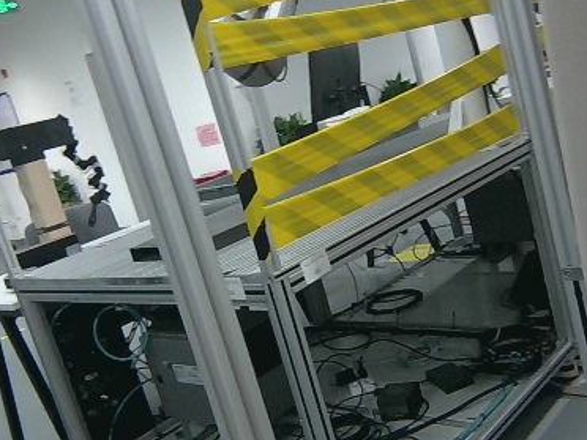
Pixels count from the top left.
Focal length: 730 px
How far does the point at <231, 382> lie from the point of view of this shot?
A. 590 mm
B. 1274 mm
A. 590 mm
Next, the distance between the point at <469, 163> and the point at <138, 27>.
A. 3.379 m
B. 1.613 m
B. 1.613 m
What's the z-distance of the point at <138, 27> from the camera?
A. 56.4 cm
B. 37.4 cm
A. 56.4 cm
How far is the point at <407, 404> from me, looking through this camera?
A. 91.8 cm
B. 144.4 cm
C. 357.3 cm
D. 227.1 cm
D. 227.1 cm
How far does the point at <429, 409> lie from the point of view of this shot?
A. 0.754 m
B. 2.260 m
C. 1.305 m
B. 2.260 m
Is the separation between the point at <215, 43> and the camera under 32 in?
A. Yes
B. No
B. No
